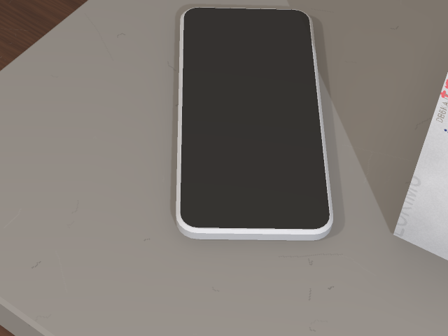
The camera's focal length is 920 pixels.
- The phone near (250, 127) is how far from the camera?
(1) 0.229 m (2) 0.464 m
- 2
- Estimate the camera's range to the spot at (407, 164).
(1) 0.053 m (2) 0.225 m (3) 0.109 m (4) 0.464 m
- 4
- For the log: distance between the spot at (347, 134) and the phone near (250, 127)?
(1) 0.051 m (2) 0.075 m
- 1
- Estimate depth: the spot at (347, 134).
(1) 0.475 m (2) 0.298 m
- 1
